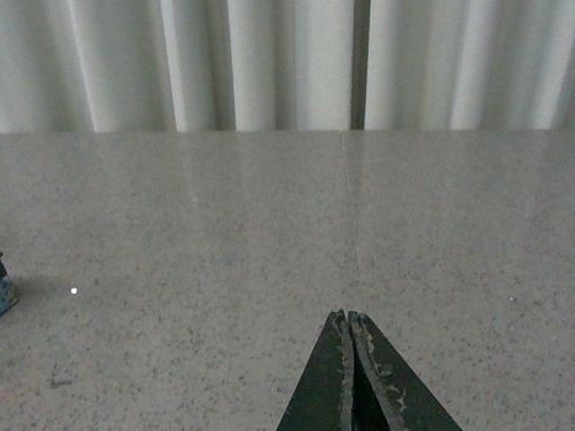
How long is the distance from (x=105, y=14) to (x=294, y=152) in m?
0.31

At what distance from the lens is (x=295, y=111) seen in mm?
697

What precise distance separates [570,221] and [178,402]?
1.247ft

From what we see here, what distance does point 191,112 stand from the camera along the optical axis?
2.235ft

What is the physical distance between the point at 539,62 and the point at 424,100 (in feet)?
0.51

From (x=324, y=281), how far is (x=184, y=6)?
427 mm

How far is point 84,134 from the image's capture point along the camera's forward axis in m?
0.66

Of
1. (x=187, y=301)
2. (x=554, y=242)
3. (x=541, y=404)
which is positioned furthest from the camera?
(x=554, y=242)

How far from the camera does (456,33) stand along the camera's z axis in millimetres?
625

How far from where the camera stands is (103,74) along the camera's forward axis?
657 mm

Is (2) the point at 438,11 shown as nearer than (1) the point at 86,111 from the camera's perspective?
Yes

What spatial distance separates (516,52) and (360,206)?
1.162 feet

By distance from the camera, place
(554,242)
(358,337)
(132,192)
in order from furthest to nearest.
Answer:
(132,192), (554,242), (358,337)

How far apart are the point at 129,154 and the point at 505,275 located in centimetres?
44.1

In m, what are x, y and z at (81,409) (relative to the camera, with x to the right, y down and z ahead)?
(-0.117, 0.111, 0.277)

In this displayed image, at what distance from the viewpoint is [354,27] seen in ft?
2.07

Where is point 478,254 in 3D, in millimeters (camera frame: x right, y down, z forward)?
(159, 33, 405)

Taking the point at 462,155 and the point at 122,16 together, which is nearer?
the point at 462,155

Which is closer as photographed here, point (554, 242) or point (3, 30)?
point (554, 242)

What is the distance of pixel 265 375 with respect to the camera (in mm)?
296

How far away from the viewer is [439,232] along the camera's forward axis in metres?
0.43

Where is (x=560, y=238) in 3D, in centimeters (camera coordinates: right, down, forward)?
(23.9, 2.0, 42.4)

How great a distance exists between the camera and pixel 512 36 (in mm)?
633
